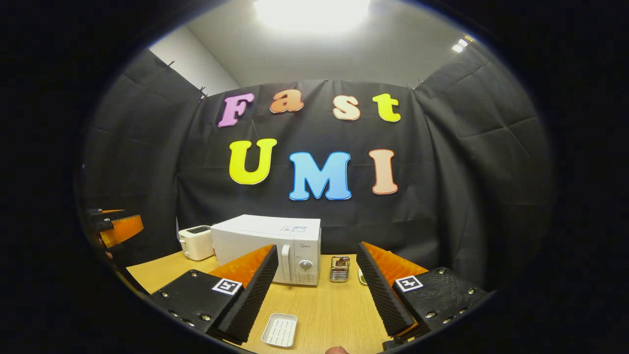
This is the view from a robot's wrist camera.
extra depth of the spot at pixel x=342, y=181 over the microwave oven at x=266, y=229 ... 337 millimetres
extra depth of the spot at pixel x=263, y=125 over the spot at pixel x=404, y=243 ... 186 millimetres
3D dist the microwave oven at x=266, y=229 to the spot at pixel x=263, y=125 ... 756 millimetres
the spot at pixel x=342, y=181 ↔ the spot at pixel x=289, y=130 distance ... 483 millimetres
